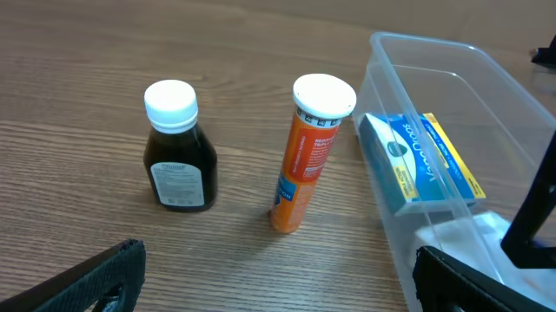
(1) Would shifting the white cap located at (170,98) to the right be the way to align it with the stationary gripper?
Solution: Yes.
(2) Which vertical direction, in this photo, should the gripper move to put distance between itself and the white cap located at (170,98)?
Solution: Down.
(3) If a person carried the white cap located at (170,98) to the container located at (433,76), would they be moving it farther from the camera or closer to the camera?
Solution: Farther.
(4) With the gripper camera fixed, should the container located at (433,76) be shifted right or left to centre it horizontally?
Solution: Left.
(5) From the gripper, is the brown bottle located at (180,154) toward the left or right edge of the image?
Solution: Left.
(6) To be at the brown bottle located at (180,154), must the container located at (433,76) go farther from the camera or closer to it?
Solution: Closer.
